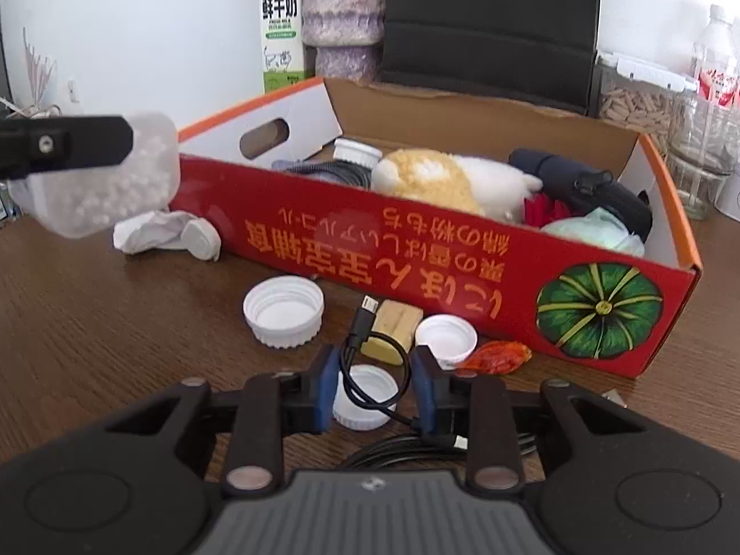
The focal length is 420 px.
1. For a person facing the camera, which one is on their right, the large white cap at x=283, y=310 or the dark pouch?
The large white cap.
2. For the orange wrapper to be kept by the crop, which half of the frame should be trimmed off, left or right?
Left.
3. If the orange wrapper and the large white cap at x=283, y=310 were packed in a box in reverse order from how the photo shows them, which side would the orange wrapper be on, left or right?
Left.
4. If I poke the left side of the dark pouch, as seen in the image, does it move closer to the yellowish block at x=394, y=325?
No.
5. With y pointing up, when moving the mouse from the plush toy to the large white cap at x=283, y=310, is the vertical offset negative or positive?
Negative.
